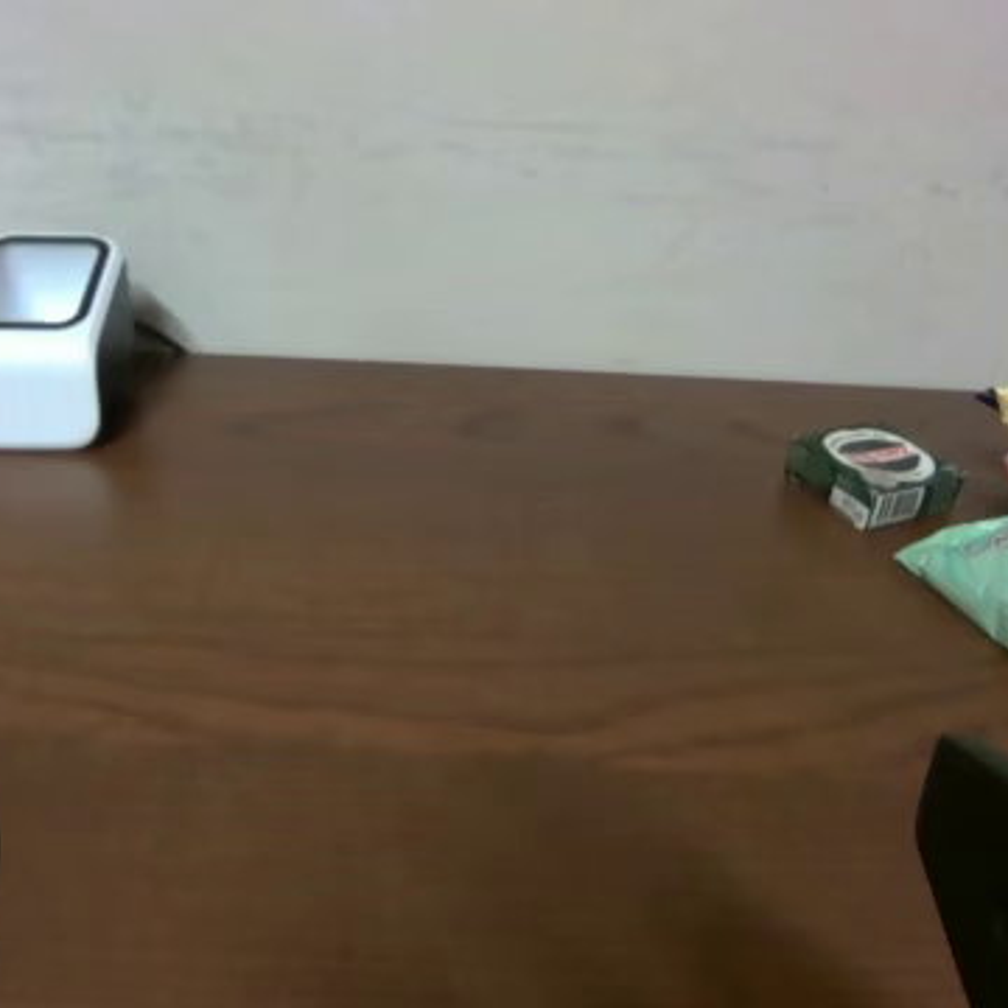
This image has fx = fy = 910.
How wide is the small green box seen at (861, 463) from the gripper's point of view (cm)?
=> 7.8 centimetres.
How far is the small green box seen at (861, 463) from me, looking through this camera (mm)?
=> 466 millimetres.
